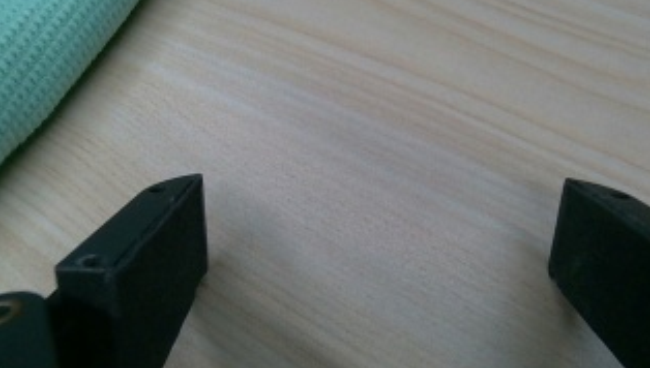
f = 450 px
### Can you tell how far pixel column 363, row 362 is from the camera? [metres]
around 0.094 m

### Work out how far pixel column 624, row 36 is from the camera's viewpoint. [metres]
around 0.134 m

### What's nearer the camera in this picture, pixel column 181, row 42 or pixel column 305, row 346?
pixel column 305, row 346

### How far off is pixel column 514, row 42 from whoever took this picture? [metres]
around 0.134 m

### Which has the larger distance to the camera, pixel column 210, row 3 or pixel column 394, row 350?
pixel column 210, row 3

